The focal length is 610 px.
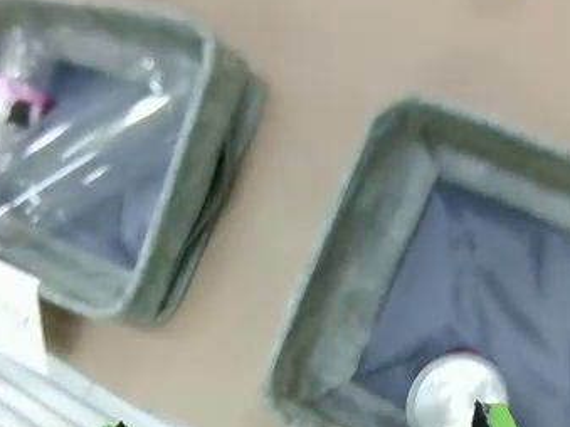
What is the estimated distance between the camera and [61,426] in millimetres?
542

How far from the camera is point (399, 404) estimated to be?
0.372 metres

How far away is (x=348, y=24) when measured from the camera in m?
0.437

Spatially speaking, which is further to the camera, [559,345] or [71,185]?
[71,185]

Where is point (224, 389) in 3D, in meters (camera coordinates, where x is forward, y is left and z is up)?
(0.409, 0.042, -0.120)

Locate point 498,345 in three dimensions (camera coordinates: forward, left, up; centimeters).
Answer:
(36.2, -13.4, -8.0)

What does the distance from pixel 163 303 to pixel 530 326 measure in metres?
0.246

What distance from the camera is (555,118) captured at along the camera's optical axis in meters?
0.375

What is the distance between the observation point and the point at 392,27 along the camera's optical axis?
423 mm

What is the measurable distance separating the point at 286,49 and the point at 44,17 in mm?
210

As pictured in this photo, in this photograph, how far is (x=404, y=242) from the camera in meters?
0.377

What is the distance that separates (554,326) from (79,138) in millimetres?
382

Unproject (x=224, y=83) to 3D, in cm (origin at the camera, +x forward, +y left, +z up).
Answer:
(39.3, 3.9, 8.5)

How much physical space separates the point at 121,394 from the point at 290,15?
312 mm

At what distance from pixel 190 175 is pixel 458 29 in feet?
0.687

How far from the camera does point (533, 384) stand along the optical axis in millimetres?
352

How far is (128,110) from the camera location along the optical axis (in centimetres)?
47.1

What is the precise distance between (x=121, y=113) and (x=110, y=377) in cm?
20.6

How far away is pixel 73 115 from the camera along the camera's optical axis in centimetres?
48.5

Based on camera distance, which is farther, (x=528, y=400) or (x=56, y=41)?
(x=56, y=41)

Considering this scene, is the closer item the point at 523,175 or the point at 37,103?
the point at 523,175
